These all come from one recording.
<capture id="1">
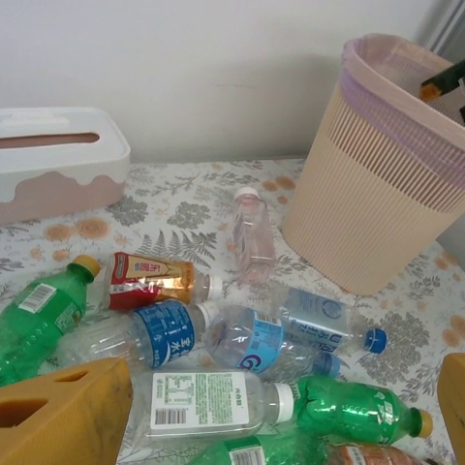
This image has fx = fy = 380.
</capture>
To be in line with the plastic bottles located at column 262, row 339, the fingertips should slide 1.9 centimeters to the left.
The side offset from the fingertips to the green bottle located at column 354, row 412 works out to 7.7 centimeters to the right.
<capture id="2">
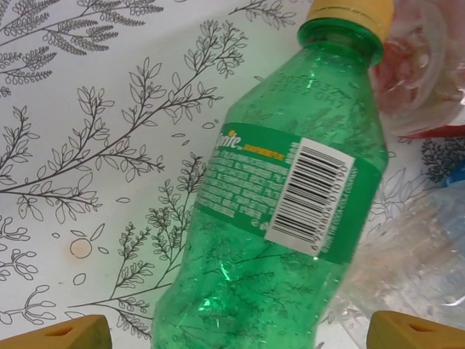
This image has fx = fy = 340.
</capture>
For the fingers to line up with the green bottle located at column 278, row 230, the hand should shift 1.1 centimeters to the right.
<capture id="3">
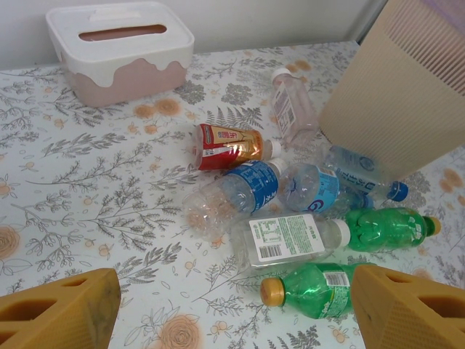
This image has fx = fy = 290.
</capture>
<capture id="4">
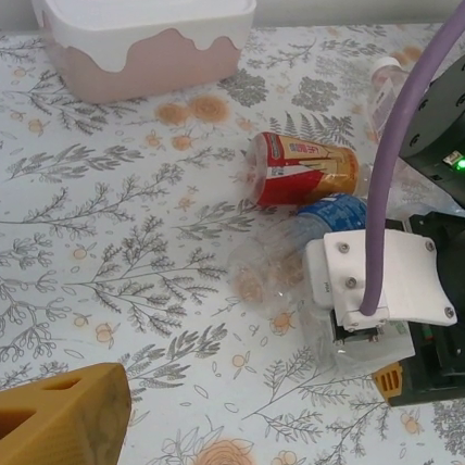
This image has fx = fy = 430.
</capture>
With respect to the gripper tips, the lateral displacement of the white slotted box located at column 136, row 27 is 13.8 centimeters to the left.
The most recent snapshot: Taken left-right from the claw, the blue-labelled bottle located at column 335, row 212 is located 3.1 centimeters to the right.
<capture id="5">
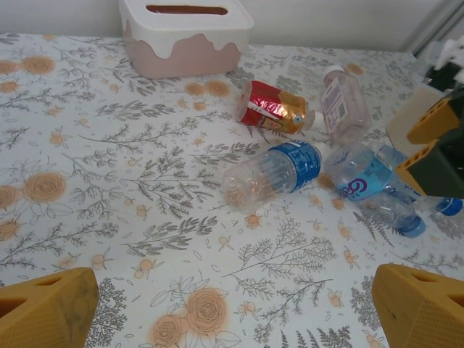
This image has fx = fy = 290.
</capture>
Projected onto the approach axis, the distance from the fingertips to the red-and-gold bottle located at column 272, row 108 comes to 34.2 centimeters.
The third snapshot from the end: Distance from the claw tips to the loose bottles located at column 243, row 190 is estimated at 26.6 centimeters.
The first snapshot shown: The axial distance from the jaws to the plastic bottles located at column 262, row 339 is 24.6 centimeters.
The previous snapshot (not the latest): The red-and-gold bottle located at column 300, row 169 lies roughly 29.0 centimeters from the fingertips.
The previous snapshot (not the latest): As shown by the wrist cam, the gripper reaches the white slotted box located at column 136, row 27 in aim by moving up.
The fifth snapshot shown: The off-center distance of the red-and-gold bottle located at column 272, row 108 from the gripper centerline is 5.7 centimeters to the right.
